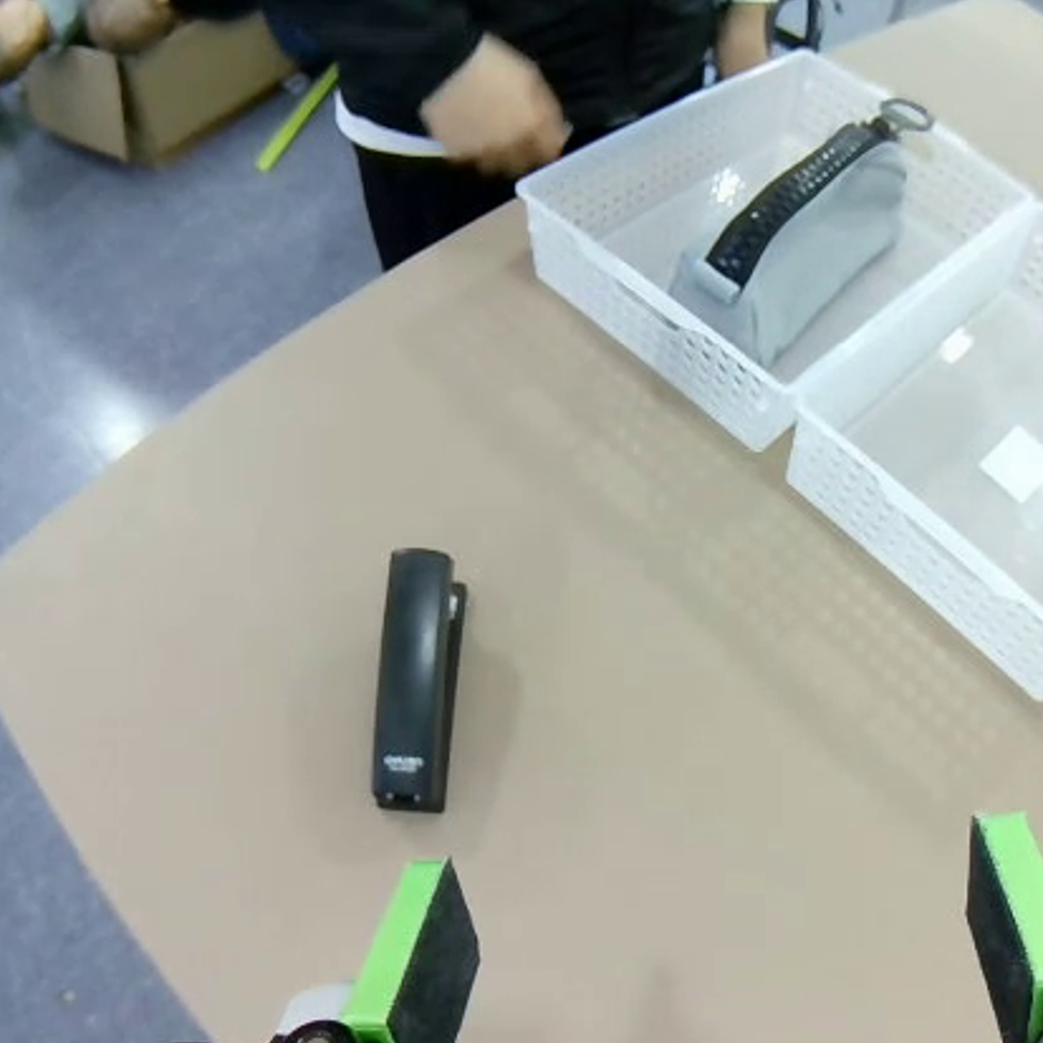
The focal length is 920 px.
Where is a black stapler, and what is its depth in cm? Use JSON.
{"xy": [423, 635], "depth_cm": 40.2}
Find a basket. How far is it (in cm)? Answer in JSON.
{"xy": [1034, 448], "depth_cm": 55.0}
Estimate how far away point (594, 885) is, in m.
0.41
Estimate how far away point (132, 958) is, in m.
1.16
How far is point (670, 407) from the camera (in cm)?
53.4
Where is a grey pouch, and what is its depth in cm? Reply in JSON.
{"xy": [763, 271], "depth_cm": 50.5}
